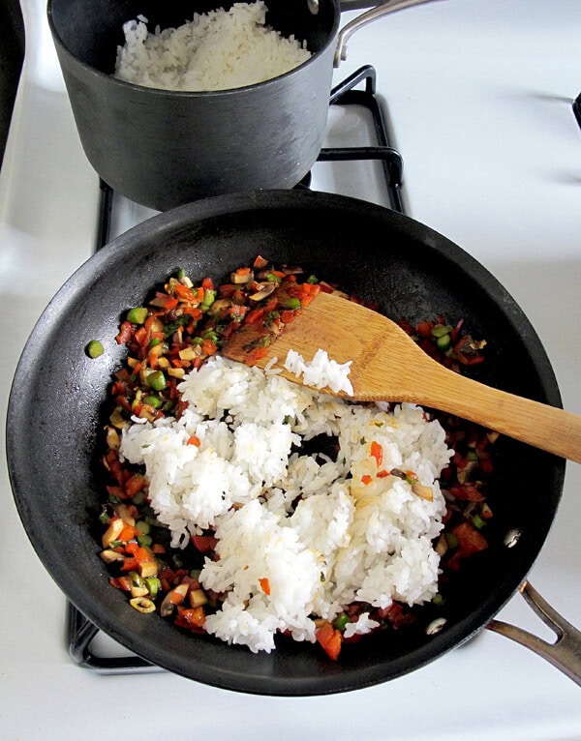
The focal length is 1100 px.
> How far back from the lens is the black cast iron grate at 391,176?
70.2 centimetres
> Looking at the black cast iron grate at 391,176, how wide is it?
18.9 centimetres
